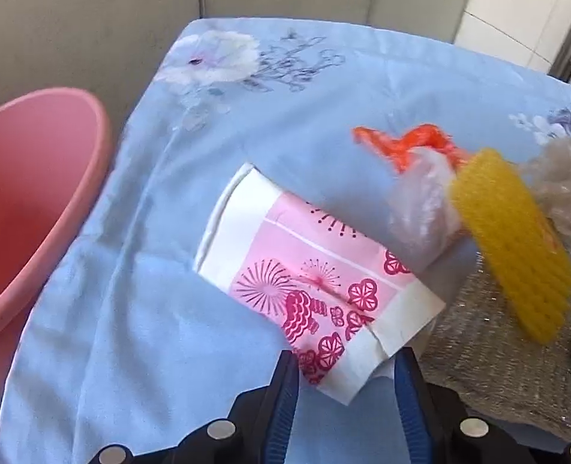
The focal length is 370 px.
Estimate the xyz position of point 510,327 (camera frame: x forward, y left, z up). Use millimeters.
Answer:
(134, -96, -40)

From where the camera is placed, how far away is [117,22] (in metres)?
0.487

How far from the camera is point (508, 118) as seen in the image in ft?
0.811

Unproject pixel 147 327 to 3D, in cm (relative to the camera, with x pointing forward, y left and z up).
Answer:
(14.2, 5.8, -3.7)

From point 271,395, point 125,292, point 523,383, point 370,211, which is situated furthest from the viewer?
point 370,211

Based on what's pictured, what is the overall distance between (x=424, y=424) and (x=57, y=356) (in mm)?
140

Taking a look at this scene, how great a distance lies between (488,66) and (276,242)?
0.940 ft

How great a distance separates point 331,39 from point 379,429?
28.9 cm

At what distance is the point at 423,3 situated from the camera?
0.784 meters

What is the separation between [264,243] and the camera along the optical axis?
130 millimetres

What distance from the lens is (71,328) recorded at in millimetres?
135

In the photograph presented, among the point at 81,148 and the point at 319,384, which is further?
the point at 81,148

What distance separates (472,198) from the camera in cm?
12.6

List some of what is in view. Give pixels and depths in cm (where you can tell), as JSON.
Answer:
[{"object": "yellow foam net sleeve", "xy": [514, 262]}, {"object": "blue floral cloth", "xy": [123, 316], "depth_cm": 14.3}, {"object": "silver mesh scouring cloth", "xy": [495, 340]}, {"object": "flattened pink-print paper cup", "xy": [314, 294], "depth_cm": 12.6}]

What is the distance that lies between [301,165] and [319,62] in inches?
4.60

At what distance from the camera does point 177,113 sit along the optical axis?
0.733 feet

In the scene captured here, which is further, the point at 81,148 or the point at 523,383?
the point at 81,148

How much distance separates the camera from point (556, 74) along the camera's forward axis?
16.32 inches
